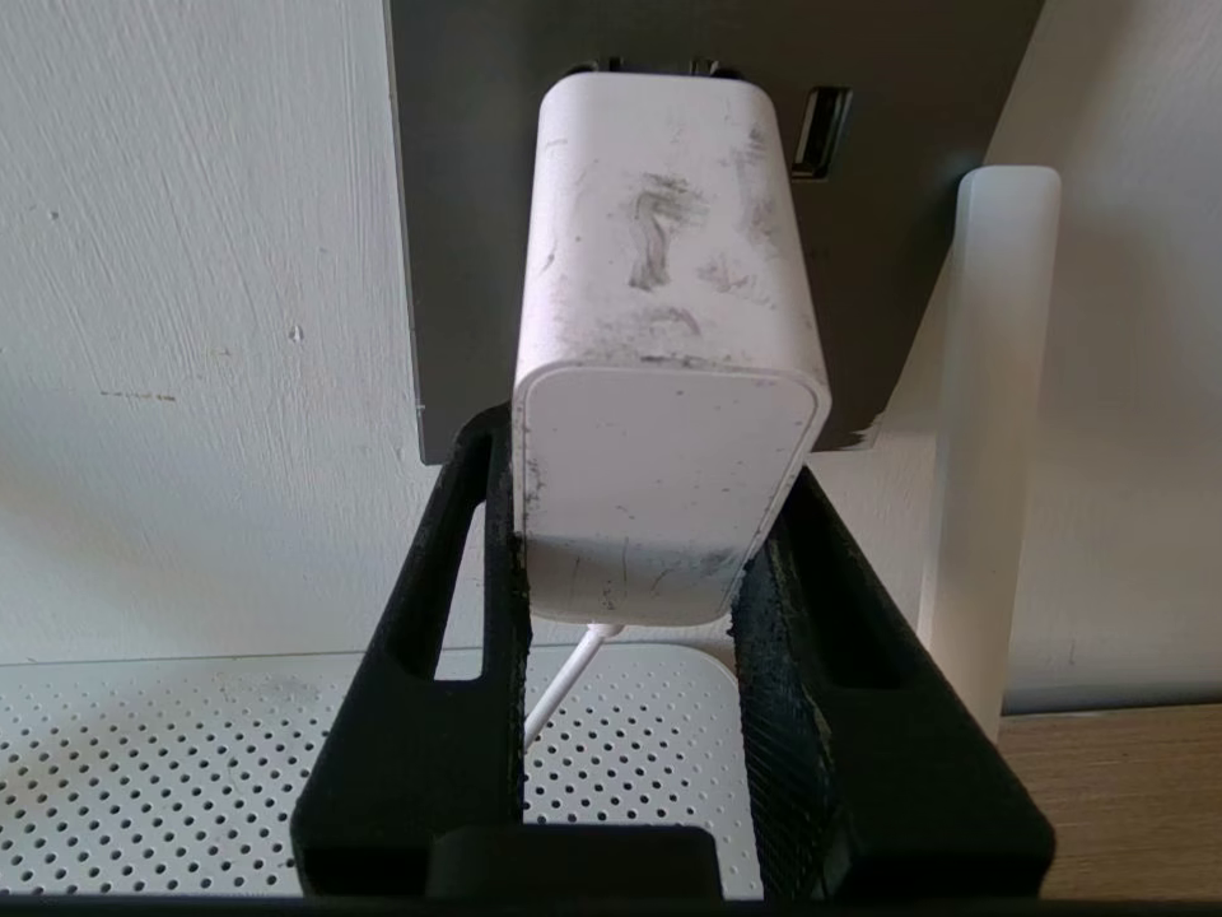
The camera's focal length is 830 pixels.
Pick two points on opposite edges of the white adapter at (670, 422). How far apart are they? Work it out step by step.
Real span ~ 7.2 cm
Edge pixels: (662, 624), (684, 76)
Span in the image = sqrt((684 - 662)**2 + (624 - 76)**2) = 548 px
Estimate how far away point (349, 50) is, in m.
0.120
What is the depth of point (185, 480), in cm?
17.4
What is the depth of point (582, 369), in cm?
8.0
